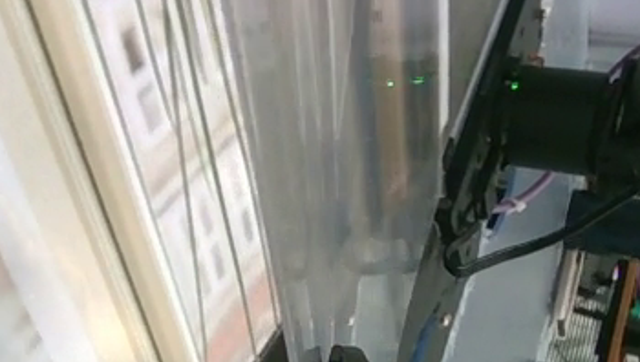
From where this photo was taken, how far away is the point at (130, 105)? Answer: 0.179 meters
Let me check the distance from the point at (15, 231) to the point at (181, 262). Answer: 0.058 meters
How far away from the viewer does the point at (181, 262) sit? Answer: 0.206 meters
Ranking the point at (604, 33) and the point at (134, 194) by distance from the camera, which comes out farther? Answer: The point at (604, 33)
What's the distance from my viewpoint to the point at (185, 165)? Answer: 0.202 meters
